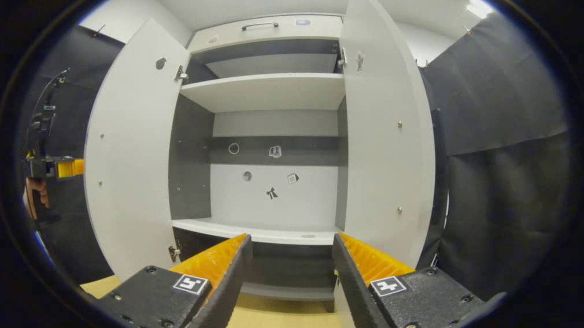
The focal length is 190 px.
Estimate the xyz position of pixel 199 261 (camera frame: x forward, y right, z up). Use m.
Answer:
(0.094, -0.060, -0.073)

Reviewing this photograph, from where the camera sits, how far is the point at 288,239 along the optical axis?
410 mm

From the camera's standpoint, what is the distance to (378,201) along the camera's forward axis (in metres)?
0.23

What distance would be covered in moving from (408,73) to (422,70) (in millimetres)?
1217

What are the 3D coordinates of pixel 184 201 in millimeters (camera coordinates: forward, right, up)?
(535, -359, -141)

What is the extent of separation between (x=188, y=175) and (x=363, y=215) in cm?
55.2

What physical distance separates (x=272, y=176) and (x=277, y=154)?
0.324 ft

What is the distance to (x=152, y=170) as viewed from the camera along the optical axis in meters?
0.38

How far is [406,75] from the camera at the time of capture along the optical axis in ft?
0.46

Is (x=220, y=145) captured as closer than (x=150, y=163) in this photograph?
No

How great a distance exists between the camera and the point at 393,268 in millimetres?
83

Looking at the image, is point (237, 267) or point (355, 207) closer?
point (237, 267)

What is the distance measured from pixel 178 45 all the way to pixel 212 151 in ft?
1.64

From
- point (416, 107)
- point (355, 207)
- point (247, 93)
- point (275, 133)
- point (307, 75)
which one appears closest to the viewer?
point (416, 107)

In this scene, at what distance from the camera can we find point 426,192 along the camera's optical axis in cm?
12.9

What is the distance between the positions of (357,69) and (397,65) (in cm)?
16.6

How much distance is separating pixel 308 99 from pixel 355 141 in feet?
0.97

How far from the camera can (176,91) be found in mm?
428

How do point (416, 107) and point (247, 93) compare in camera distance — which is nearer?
point (416, 107)

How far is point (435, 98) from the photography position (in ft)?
2.68

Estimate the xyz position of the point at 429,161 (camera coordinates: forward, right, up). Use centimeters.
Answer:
(13.0, 12.1, 0.2)

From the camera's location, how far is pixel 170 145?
45.6 centimetres

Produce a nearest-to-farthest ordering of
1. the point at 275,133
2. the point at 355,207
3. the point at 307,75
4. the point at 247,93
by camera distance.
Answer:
the point at 355,207
the point at 307,75
the point at 247,93
the point at 275,133
